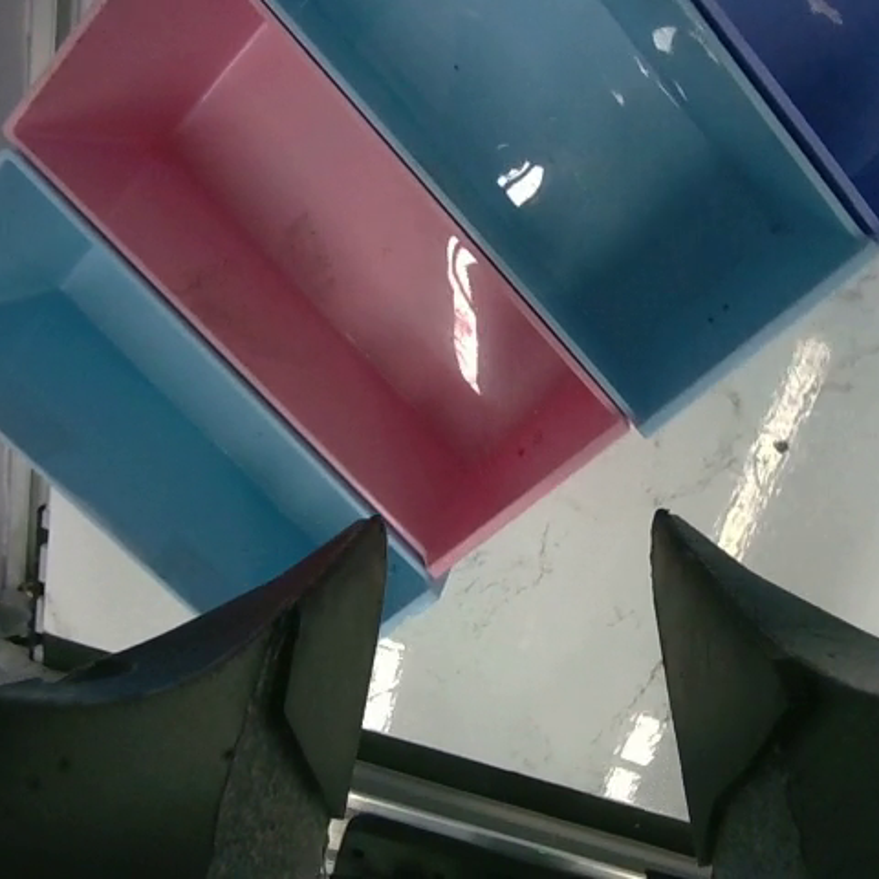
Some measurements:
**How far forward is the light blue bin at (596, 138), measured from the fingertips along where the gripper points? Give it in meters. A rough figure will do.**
0.15 meters

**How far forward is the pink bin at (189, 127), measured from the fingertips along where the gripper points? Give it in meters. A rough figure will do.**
0.16 meters

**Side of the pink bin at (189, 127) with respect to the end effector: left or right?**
left

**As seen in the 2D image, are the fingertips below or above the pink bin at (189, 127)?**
below

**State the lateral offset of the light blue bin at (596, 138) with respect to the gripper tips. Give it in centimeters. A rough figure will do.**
3 centimeters right

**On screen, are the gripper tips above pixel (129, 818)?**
yes

